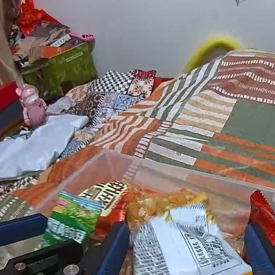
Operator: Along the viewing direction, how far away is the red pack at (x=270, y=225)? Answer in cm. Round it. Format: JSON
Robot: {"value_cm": 12}
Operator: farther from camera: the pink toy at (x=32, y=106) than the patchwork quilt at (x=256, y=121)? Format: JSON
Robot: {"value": true}
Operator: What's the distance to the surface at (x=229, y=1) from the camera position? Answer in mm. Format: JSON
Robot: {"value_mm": 1094}
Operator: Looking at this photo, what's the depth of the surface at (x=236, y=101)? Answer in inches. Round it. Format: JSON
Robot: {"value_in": 15}
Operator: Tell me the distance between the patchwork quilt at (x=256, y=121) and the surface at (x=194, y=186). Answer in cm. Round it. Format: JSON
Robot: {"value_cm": 21}
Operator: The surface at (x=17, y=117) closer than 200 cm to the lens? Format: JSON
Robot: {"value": true}
